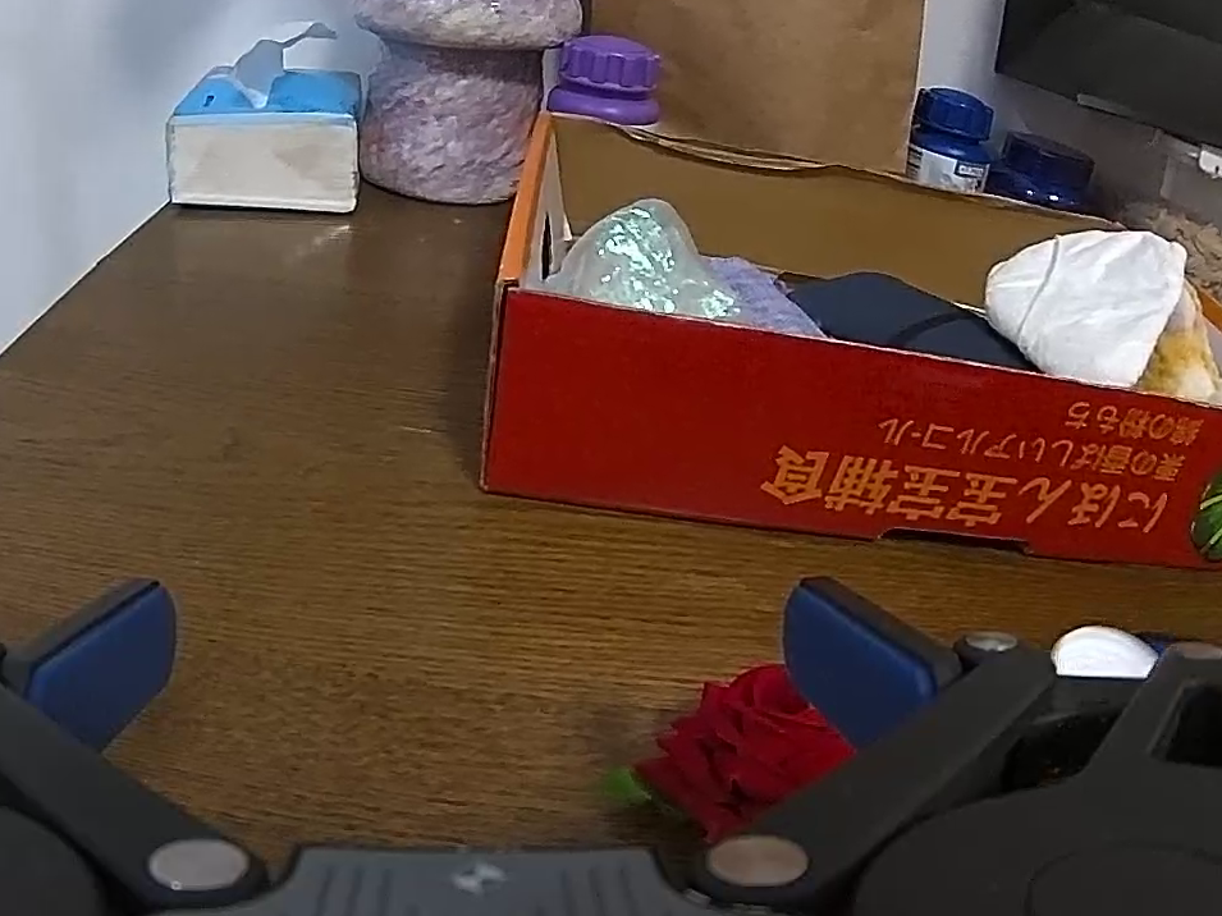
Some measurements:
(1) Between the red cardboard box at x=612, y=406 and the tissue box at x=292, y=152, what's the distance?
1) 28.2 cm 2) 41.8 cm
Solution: 1) 28.2 cm
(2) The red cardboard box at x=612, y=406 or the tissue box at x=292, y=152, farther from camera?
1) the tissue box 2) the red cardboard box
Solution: 1) the tissue box
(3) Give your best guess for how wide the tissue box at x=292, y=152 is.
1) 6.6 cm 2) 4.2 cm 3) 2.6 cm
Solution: 1) 6.6 cm
